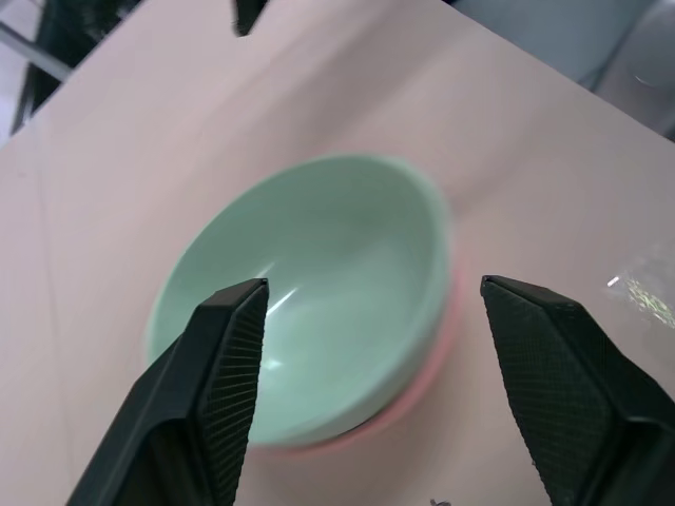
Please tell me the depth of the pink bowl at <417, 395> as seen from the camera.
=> Approximately 17.2 centimeters.
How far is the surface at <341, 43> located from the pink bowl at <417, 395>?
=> Approximately 28.1 centimeters.
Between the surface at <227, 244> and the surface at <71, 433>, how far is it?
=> Approximately 19.8 centimeters.
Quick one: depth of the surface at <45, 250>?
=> Approximately 41.4 centimeters.
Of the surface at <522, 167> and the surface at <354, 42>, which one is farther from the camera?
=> The surface at <354, 42>.
